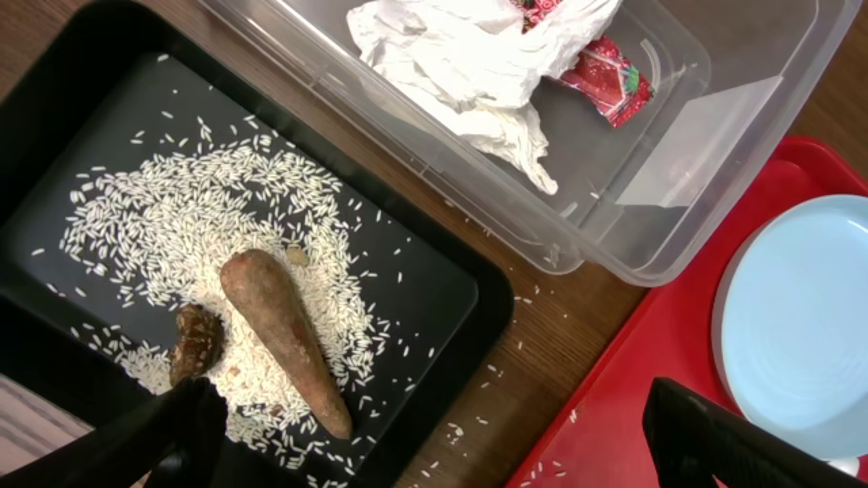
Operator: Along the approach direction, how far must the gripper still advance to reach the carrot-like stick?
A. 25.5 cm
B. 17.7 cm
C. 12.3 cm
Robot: C.
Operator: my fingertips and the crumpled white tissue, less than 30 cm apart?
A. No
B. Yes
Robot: B.
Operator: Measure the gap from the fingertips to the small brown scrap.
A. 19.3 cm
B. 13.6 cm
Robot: A.
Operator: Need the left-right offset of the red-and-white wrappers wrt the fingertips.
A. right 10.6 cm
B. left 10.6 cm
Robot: A.
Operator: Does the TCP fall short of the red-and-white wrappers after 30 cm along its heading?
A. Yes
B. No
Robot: B.
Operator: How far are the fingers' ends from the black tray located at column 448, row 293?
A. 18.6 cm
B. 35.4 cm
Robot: A.
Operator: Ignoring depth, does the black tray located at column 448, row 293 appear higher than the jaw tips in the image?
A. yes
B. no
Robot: A.
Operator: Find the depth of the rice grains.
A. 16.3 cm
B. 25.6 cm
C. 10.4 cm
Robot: B.
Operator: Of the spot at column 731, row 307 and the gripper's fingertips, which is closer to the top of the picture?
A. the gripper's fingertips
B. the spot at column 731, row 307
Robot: B.
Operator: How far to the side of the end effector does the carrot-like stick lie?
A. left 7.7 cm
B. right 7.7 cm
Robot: A.
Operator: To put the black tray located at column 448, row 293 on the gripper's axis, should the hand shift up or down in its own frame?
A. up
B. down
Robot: B.
